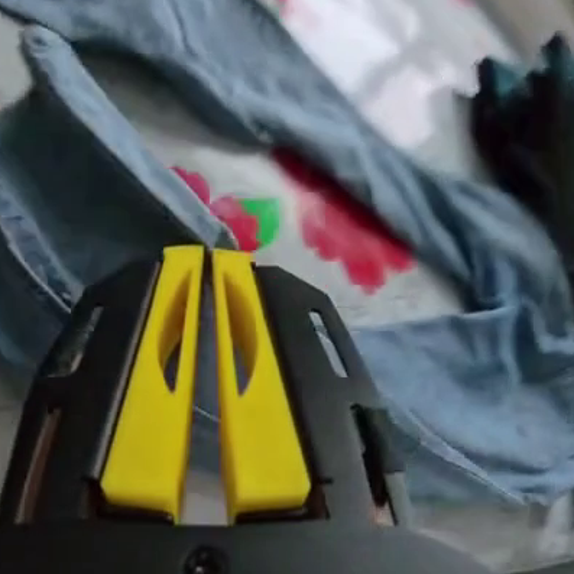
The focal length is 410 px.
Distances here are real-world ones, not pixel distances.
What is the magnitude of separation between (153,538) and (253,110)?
36.1 centimetres

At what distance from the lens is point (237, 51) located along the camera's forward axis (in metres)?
0.379

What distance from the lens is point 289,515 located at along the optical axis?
0.216 feet

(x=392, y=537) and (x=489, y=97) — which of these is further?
(x=489, y=97)

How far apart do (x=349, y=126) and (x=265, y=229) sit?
0.189m

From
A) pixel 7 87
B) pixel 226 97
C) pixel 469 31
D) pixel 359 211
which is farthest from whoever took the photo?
pixel 469 31

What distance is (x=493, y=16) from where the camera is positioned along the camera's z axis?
5.305 feet

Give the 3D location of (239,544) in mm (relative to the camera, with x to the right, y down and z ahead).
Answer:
(-5, 37, 52)

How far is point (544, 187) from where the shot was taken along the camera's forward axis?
779 millimetres

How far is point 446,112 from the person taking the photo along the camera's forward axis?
2.408 feet

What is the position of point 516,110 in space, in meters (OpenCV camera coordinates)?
(0.478, -0.336, 0.717)

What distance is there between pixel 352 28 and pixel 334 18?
41 mm

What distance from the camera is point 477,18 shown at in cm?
141.1

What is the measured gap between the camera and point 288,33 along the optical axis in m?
0.420

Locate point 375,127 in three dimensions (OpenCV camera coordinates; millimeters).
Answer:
(123, -208, 519)

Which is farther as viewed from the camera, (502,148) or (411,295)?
(502,148)

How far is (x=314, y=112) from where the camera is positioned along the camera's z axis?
0.422m

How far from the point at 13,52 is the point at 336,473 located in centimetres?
35.0

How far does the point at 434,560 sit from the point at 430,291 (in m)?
0.456

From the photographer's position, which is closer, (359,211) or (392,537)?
(392,537)

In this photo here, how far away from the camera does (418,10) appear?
0.887 m

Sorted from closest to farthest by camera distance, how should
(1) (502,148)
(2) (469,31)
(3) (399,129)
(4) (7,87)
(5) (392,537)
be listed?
(5) (392,537)
(4) (7,87)
(3) (399,129)
(1) (502,148)
(2) (469,31)
